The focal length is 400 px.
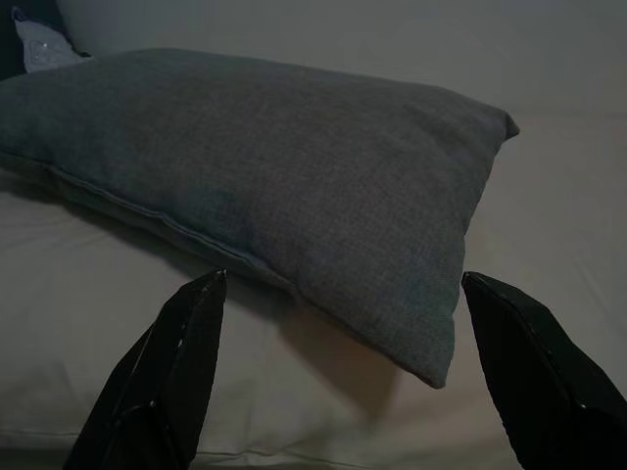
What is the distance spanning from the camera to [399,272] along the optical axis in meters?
0.20

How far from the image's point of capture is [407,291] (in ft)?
0.65

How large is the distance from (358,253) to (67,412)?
0.685 ft

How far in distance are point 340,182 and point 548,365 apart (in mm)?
165

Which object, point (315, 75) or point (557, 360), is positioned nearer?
point (557, 360)

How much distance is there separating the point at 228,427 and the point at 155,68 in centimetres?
27.2

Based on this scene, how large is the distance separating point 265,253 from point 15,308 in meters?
0.19

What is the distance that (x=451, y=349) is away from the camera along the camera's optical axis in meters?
0.19

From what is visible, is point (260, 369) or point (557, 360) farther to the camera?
point (260, 369)

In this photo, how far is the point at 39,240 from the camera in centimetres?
30.9

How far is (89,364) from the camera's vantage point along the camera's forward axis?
25.8 centimetres

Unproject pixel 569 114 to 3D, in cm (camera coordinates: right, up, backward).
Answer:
(57.5, 25.6, -88.6)

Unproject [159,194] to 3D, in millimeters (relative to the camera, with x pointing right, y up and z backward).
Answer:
(-98, 22, -256)

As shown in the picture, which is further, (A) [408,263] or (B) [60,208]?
(B) [60,208]

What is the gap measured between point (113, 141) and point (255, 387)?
0.633 ft

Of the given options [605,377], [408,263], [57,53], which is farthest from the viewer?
[57,53]

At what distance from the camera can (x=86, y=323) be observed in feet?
0.89

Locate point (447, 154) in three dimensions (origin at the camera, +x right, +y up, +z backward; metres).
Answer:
(0.091, 0.050, -0.267)

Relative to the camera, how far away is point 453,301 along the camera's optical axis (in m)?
0.21

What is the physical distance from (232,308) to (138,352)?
212 mm

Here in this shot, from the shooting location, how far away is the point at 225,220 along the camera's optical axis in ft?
0.78

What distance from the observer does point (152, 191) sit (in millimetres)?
258

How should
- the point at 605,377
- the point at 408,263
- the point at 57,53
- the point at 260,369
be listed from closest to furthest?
the point at 605,377, the point at 408,263, the point at 260,369, the point at 57,53
